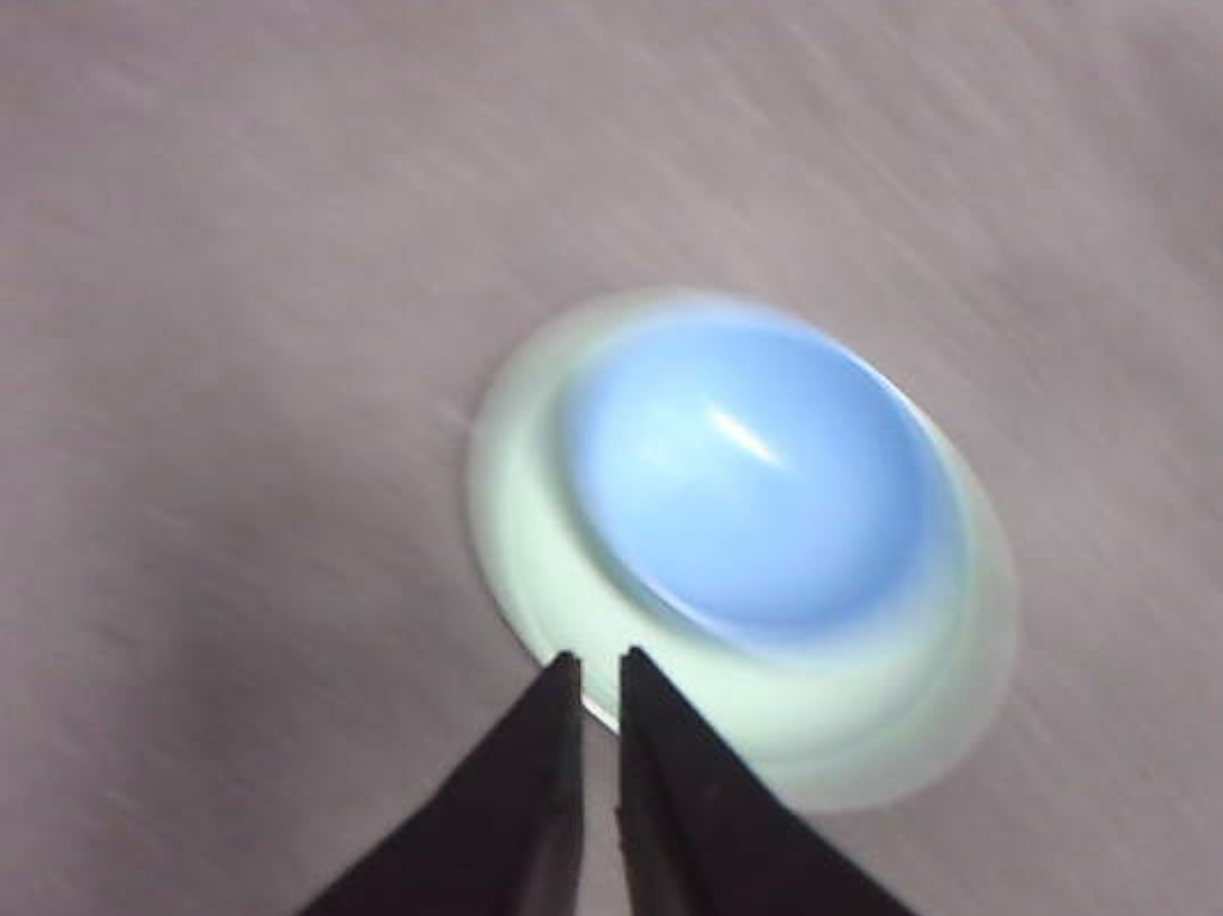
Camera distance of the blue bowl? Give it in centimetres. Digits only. 43.2
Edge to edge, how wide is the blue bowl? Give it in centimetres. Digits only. 16.1
